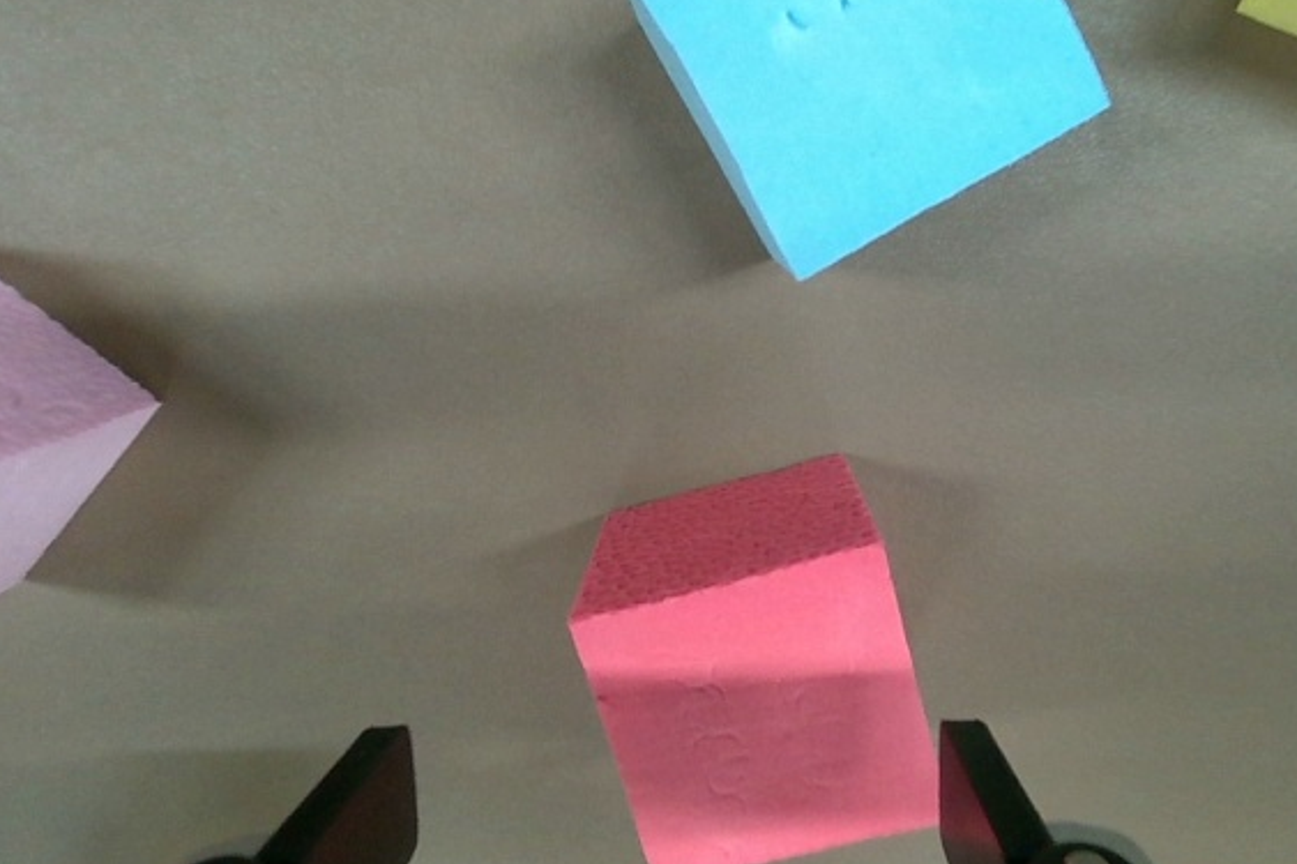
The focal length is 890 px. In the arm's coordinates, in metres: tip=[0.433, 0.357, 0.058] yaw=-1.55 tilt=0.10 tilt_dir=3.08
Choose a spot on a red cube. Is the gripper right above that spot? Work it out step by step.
Red cube: pixel (749, 699)
Spot straight below the gripper: (678, 724)
Gap right in the picture ~ 0.013 m
Gap up in the picture ~ 0.005 m
Picture right, in the arm's axes = (cos(yaw), sin(yaw)) = (cos(-1.55), sin(-1.55)) = (0.021, -1.000)
Picture up, in the arm's axes = (-sin(yaw), cos(yaw)) = (1.000, 0.021)
Move = gap right * picture right + gap up * picture up = 0.013 * (0.021, -1.000) + 0.005 * (1.000, 0.021) = (0.005, -0.013) m
Target = tip + move = (0.433, 0.357) + (0.005, -0.013) = (0.438, 0.344) m
Distance to move = sqrt(0.005**2 + (-0.013)**2) = 0.014 m
Lined up (within 0.02 m)? 0.014 < 0.02, so yes
